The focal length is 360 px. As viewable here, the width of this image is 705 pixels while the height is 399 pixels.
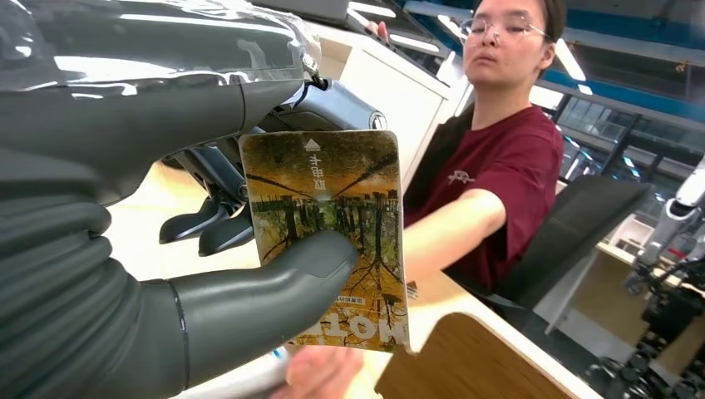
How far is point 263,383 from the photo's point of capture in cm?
19.7

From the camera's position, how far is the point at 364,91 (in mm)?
449
